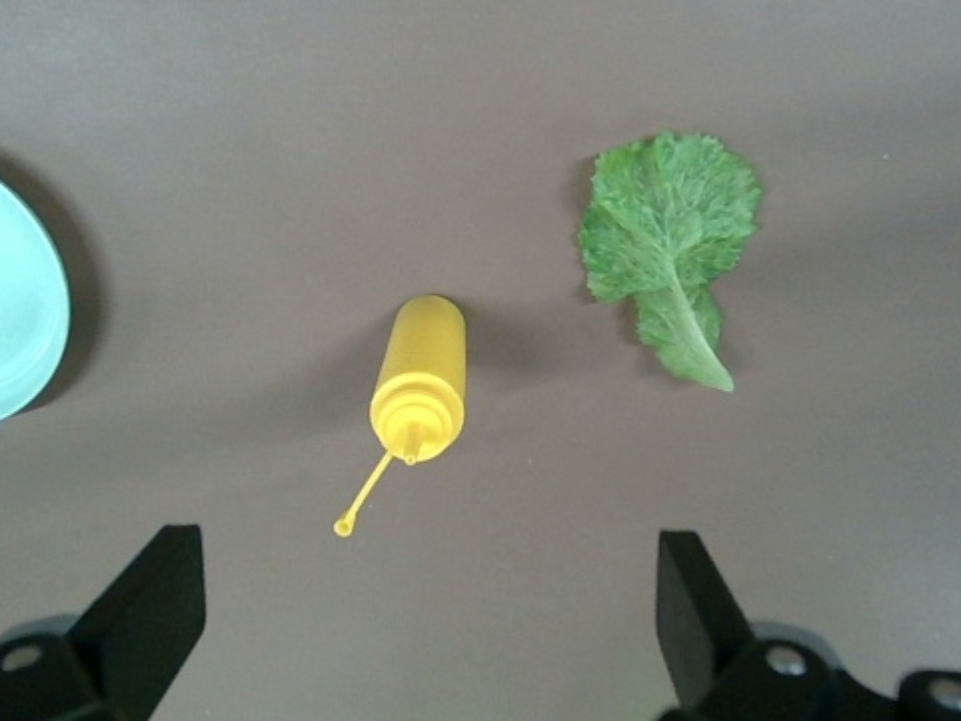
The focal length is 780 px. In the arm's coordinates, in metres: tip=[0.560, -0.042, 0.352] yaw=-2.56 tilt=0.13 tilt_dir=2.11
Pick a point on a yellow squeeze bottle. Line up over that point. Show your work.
Yellow squeeze bottle: pixel (418, 402)
Going straight down, the gripper lands at: (468, 224)
Gap right in the picture: about -0.024 m
Gap up in the picture: about -0.060 m
Picture right, in the arm's axes = (cos(yaw), sin(yaw)) = (cos(-2.56), sin(-2.56)) = (-0.836, -0.549)
Picture up, in the arm's axes = (-sin(yaw), cos(yaw)) = (0.549, -0.836)
Move = gap right * picture right + gap up * picture up = -0.024 * (-0.836, -0.549) + (-0.060) * (0.549, -0.836) = (-0.013, 0.063) m
New position = tip + move = (0.560, -0.042) + (-0.013, 0.063) = (0.547, 0.021) m
Length of the move = sqrt((-0.013)^2 + 0.063^2) = 0.064 m
Already lined up (within 0.02 m)? 0.064 >= 0.02, so no
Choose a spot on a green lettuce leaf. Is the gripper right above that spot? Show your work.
Green lettuce leaf: pixel (668, 224)
Going straight down, the gripper lands at: (468, 224)
Gap right in the picture: about 0.125 m
Gap up in the picture: about 0.003 m
Picture right, in the arm's axes = (cos(yaw), sin(yaw)) = (cos(-2.56), sin(-2.56)) = (-0.836, -0.549)
Picture up, in the arm's axes = (-sin(yaw), cos(yaw)) = (0.549, -0.836)
Move = gap right * picture right + gap up * picture up = 0.125 * (-0.836, -0.549) + 0.003 * (0.549, -0.836) = (-0.103, -0.071) m
New position = tip + move = (0.560, -0.042) + (-0.103, -0.071) = (0.457, -0.113) m
Length of the move = sqrt((-0.103)^2 + (-0.071)^2) = 0.125 m
Lined up (within 0.02 m)? 0.125 >= 0.02, so no
